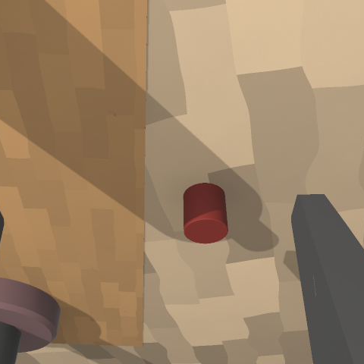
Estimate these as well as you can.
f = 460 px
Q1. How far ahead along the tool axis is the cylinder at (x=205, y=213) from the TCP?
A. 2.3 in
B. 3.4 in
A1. A. 2.3 in

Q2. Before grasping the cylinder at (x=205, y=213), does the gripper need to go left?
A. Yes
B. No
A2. B. No

